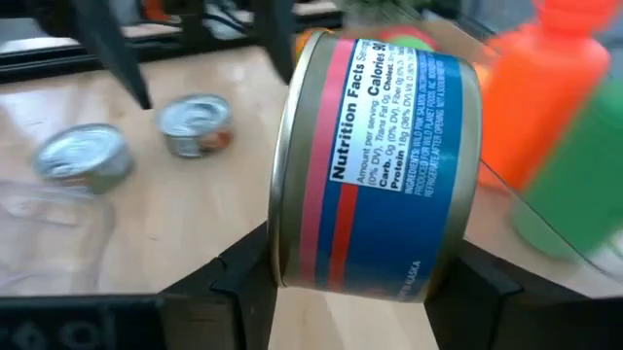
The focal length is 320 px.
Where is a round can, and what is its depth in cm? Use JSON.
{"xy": [375, 165], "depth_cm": 6.9}
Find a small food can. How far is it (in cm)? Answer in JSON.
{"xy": [196, 117], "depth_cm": 35.5}
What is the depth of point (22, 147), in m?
0.385
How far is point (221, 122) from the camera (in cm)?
35.0
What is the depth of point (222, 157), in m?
0.367
